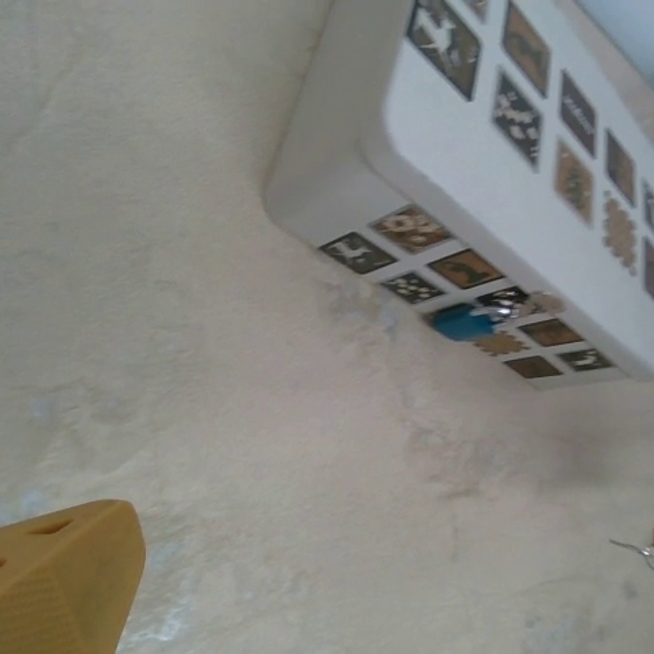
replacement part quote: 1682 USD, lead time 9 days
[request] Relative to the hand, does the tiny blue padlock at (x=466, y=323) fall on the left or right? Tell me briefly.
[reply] My answer: right.
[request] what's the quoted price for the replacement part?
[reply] 1682 USD
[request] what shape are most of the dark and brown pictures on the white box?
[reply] roughly square
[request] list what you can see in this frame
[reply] A white box with dark and brown square pictures, a small blue item with a metal part, an orange-yellow gripper finger, a bit of thin metal at the right edge, and a pale worn surface.
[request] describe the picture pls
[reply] A tilted close view of a pale, worn surface with a white picture-covered box at the upper right, a small blue item with a metal part by its side, and an orange-yellow gripper finger at the lower left.
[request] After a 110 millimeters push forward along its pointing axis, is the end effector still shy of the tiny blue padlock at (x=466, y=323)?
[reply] yes
